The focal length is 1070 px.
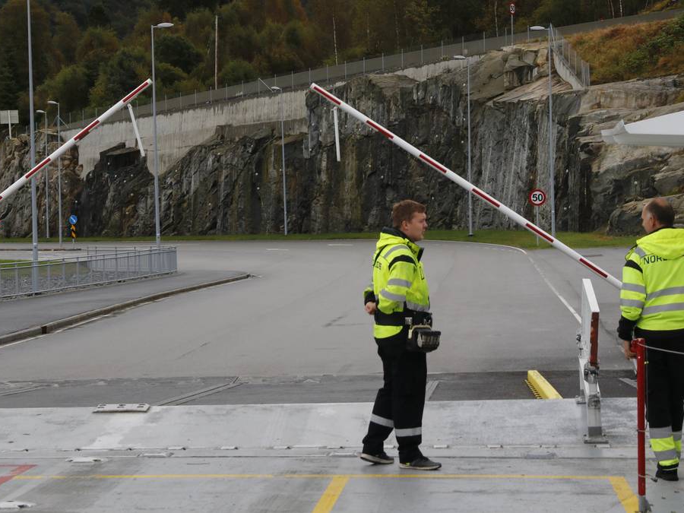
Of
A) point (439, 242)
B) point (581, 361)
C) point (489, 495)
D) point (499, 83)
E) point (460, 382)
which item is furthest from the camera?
point (499, 83)

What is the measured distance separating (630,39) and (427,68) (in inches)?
592

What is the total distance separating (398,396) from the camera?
24.6 ft

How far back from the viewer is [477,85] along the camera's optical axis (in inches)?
2818

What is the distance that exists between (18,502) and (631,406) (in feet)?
16.5

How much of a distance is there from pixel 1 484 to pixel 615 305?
1599 cm

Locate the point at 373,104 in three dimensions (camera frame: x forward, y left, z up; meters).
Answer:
(78.23, -2.30, 11.10)

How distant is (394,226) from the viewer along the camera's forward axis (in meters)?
7.65

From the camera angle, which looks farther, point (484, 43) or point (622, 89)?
point (484, 43)

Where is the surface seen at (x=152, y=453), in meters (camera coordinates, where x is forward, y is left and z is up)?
(8.26, 1.47, -1.52)

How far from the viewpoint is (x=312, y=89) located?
1114 cm

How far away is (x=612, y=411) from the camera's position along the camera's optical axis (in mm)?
8923

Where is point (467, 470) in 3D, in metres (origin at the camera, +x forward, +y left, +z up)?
(7.48, -0.87, -1.49)

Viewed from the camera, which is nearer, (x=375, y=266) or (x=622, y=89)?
(x=375, y=266)

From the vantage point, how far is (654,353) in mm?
7167

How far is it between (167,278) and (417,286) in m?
27.5

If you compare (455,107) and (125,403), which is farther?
(455,107)

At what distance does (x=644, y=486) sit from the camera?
626cm

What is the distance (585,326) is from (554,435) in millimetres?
1071

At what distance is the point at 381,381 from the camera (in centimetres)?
1246

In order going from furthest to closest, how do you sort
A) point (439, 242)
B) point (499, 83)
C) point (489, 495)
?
point (499, 83), point (439, 242), point (489, 495)

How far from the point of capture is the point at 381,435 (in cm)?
765

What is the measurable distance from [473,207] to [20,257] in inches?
1177
